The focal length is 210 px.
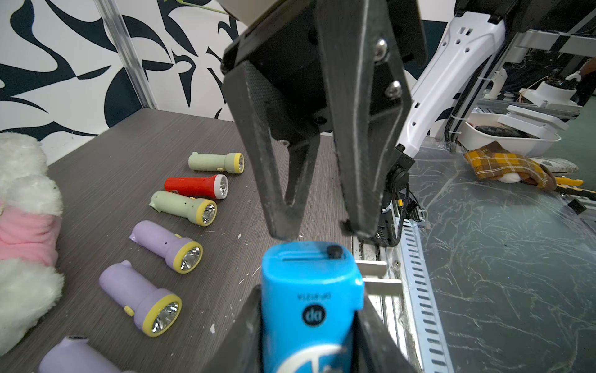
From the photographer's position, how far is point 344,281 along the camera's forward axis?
69mm

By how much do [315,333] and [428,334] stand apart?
33.0 cm

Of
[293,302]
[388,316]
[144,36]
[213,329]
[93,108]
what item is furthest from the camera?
[144,36]

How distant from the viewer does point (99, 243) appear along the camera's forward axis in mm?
360

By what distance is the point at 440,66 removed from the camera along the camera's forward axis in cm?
31.4

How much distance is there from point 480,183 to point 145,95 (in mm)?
1066

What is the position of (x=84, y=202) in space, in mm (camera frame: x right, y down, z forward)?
(-442, 45, 418)

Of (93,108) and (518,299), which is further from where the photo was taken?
(93,108)

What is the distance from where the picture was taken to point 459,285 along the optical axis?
351 mm

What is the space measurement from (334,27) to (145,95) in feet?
2.910

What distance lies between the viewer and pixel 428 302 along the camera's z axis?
1.079 feet

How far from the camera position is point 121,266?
0.299 metres

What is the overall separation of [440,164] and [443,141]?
0.141 meters

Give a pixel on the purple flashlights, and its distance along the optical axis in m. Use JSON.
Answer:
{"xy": [167, 246], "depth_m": 0.323}

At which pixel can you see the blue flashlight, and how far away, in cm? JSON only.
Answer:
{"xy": [309, 291], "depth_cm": 6.7}

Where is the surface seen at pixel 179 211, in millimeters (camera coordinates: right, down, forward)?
(-226, 56, 379)

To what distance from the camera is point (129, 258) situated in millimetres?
345

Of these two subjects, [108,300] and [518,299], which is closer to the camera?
[108,300]

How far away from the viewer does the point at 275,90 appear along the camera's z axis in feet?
0.386

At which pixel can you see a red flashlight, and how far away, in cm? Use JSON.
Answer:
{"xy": [196, 186], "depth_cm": 41.5}
